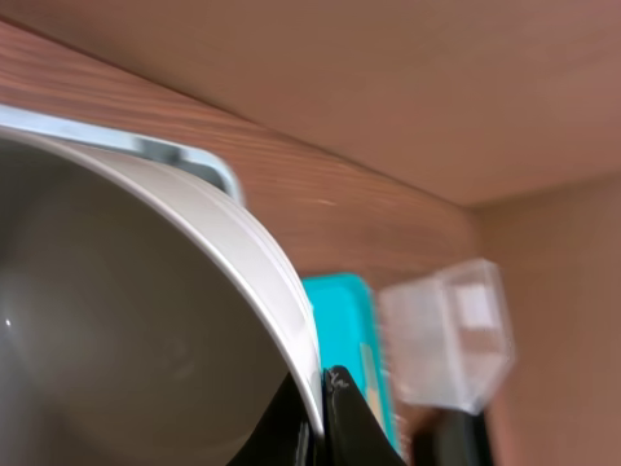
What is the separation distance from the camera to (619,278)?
3.102 feet

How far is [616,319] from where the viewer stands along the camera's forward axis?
0.949m

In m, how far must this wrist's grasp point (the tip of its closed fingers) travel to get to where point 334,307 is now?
0.413

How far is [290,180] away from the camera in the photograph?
494 mm

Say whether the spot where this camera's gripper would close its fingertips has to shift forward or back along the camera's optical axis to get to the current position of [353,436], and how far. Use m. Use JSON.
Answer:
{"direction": "back", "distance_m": 0.034}

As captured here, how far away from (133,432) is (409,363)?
0.494m

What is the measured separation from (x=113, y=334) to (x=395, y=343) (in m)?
0.503

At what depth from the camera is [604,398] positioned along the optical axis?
0.959 meters

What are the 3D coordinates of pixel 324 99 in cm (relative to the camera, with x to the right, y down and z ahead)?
(1.4, -13.5, 42.3)

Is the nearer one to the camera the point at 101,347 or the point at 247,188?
the point at 101,347

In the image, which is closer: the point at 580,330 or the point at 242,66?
the point at 242,66

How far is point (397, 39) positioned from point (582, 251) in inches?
35.55

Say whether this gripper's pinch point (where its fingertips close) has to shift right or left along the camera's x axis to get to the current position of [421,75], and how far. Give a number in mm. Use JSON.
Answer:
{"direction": "right", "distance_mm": 103}

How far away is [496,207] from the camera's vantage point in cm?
112.4

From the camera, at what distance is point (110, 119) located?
32.3cm

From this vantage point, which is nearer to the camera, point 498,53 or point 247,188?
point 498,53

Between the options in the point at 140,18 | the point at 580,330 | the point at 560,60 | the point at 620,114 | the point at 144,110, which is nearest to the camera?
the point at 140,18

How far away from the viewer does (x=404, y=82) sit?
0.402 meters

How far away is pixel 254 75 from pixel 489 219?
0.942 metres

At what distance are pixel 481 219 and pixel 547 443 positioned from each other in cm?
59.0

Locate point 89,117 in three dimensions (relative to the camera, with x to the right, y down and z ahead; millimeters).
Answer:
(-162, -85, 310)

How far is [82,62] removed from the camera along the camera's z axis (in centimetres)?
31.5

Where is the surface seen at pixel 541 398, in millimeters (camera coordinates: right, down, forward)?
(586, 418, 1044)

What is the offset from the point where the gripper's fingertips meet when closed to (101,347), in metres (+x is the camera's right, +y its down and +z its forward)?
(-0.075, 0.006, 0.053)

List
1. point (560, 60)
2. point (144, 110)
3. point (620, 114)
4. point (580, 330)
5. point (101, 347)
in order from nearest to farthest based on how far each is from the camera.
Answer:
point (101, 347)
point (144, 110)
point (560, 60)
point (620, 114)
point (580, 330)

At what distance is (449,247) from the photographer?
0.916 m

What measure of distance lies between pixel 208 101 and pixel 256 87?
2.04 inches
